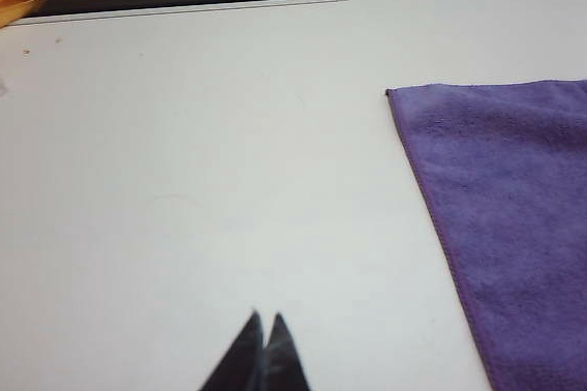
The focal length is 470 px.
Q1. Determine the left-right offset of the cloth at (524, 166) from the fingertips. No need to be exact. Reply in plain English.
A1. The side offset from the fingertips to the cloth at (524, 166) works out to 0.13 m to the right.

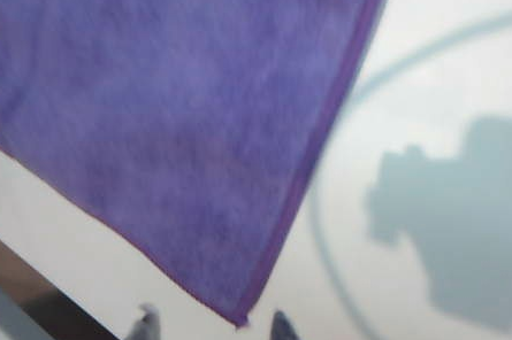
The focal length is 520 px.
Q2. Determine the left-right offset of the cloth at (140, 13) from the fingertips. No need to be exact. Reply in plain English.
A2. The side offset from the fingertips to the cloth at (140, 13) works out to 0.04 m to the left.

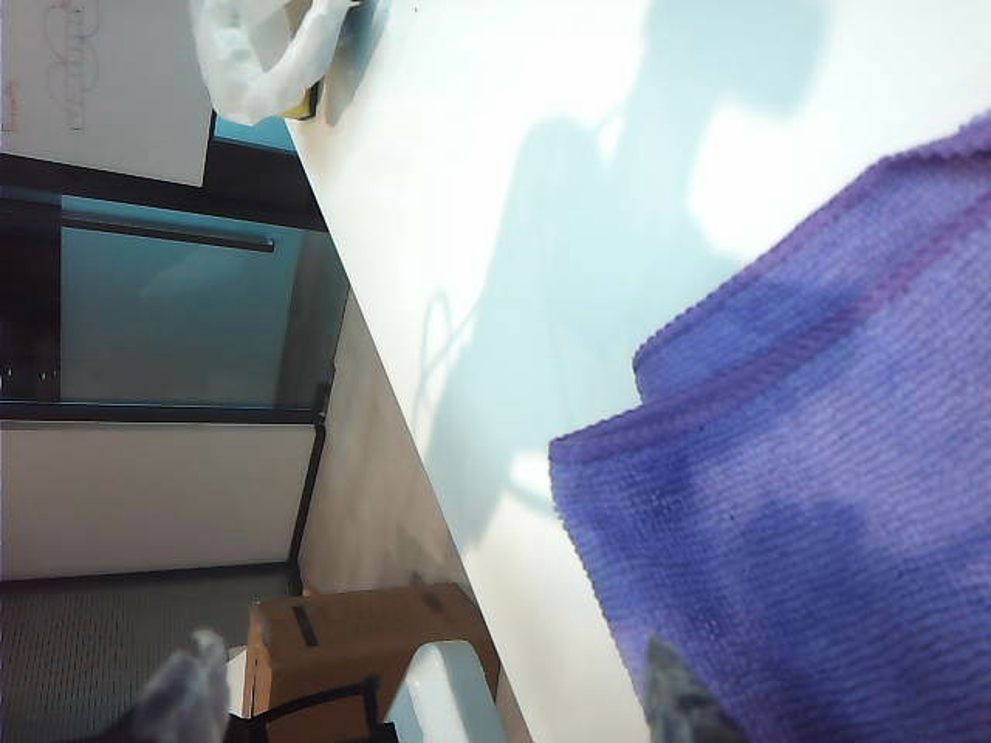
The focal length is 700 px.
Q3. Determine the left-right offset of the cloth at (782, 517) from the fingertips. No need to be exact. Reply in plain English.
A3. The side offset from the fingertips to the cloth at (782, 517) works out to 0.06 m to the right.

